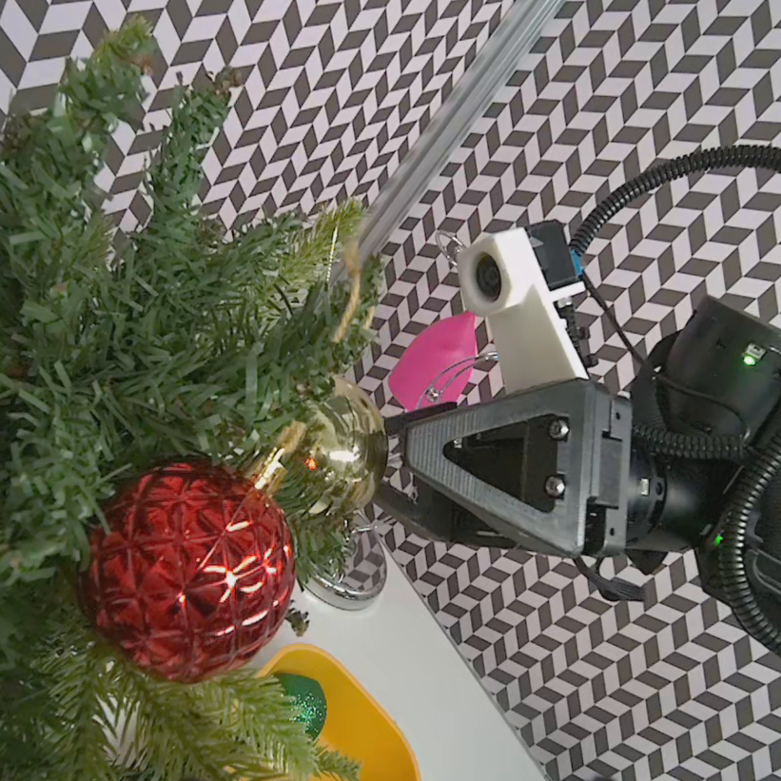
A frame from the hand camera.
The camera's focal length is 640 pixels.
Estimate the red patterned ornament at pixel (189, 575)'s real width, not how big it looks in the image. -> Around 5.1 cm.
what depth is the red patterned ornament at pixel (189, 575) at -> Around 14.8 cm.
